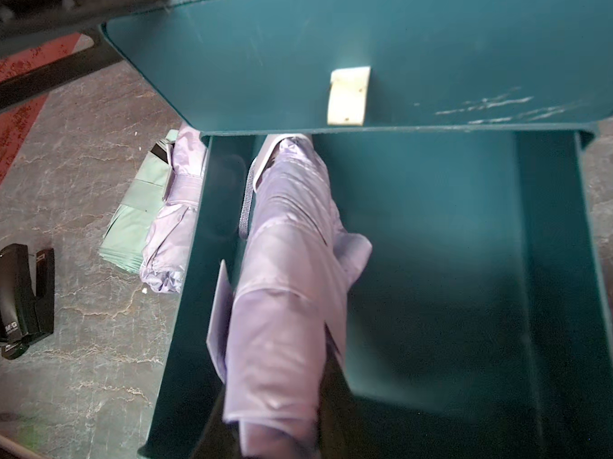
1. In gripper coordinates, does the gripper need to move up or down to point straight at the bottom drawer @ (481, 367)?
down
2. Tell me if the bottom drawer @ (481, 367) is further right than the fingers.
Yes
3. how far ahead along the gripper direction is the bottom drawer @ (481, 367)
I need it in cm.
4.4
